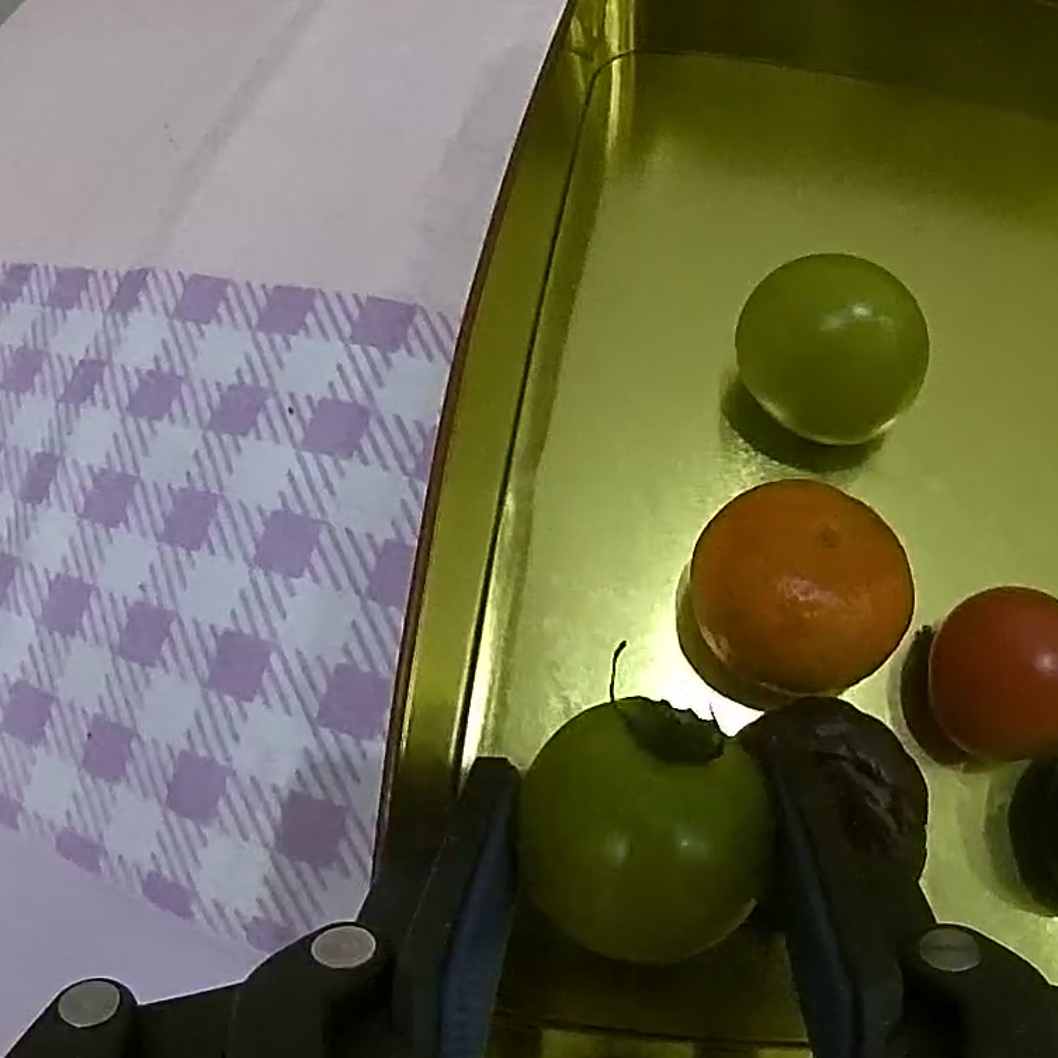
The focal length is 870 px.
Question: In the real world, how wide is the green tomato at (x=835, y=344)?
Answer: 3.5 cm

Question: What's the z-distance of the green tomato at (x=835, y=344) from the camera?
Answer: 14.6 cm

